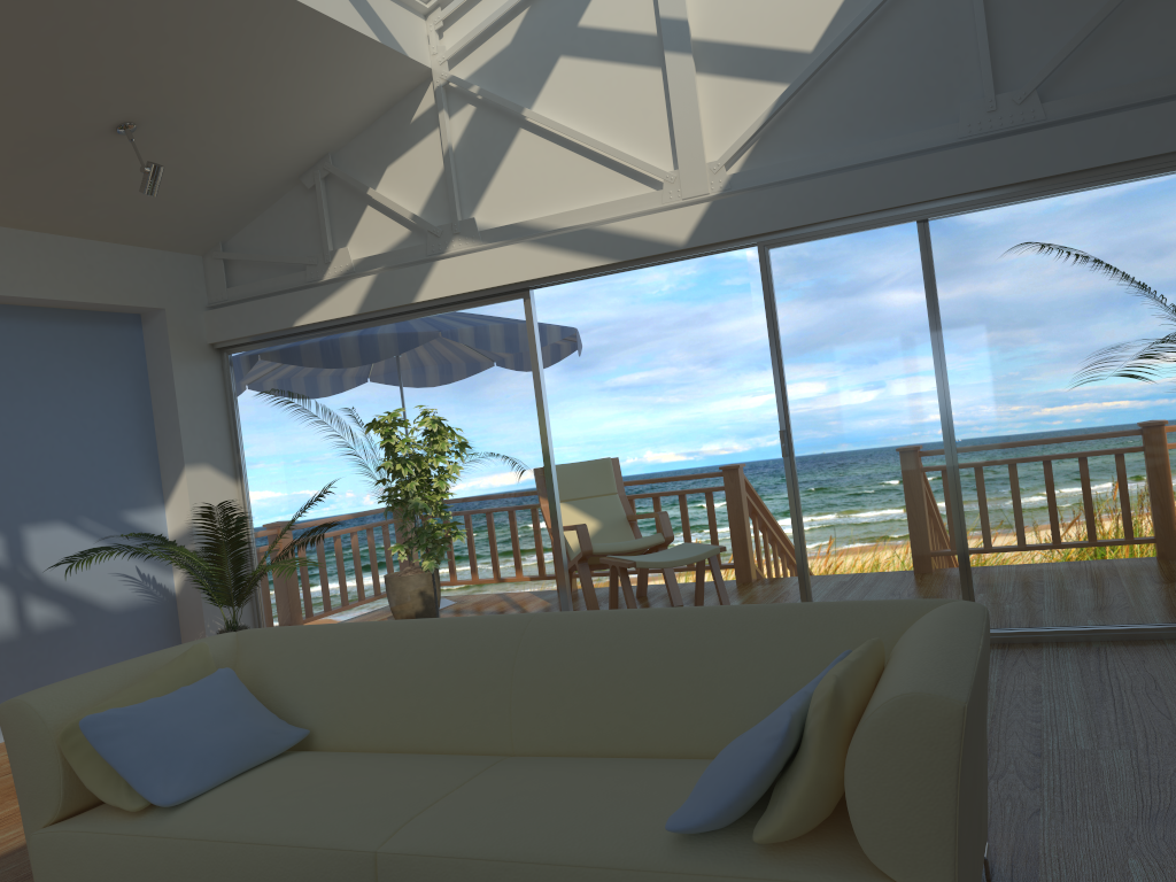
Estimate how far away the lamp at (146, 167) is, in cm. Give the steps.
Edges: (128, 121), (156, 195)
Physical size: about 37.7 cm
Size in pixels = sqrt((156 - 128)^2 + (195 - 121)^2) = 79 px
Focal length: about 1020 px
Distance from the camera = focal length * physical size / size in pixels = 1020 * 37.7 / 79 = 486.8 cm
